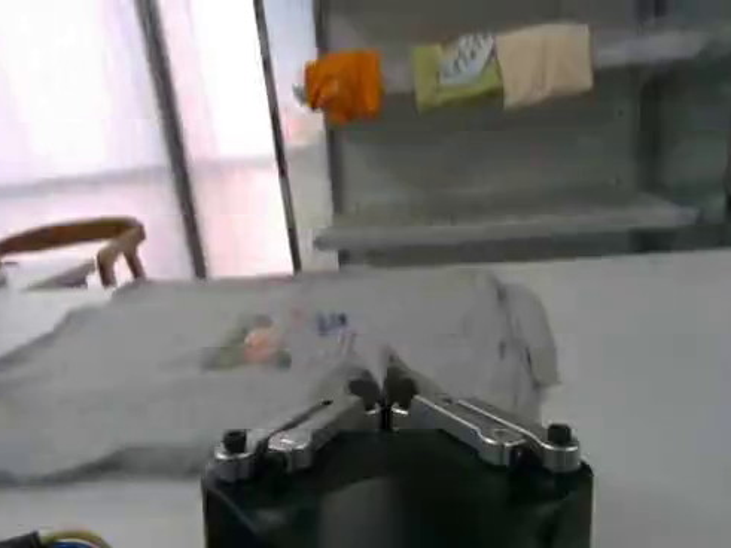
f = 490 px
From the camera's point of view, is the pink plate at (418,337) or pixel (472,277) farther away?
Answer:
Can't see any pink plate
How far into the scene is the shirt at (261,349), counting from the camera? (Unit: cm)
Answer:
49
